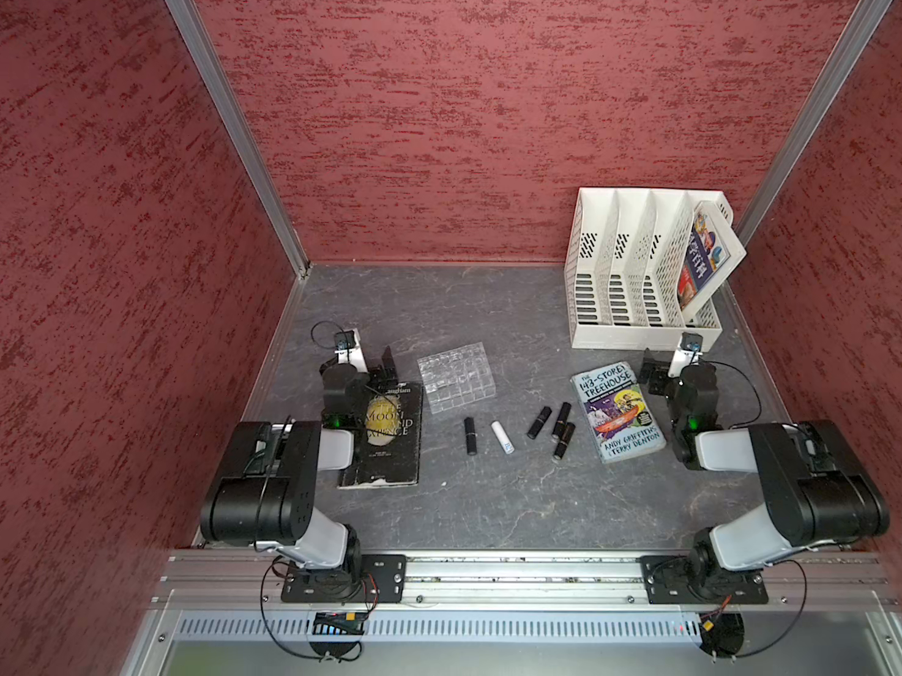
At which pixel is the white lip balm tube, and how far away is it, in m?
(505, 442), 0.900 m
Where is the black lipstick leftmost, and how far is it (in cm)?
(470, 437), 91.0 cm
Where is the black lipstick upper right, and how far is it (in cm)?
(556, 434), 91.9 cm
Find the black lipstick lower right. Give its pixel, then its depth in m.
(559, 449), 0.891 m
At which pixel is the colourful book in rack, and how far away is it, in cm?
(711, 252), 96.1 cm
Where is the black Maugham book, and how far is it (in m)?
(389, 437), 0.894 m
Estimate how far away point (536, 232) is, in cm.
118.7
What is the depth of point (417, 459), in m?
0.89
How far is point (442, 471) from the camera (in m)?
0.88
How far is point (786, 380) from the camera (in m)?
1.02
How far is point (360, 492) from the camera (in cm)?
84.8
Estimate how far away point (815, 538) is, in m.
0.46
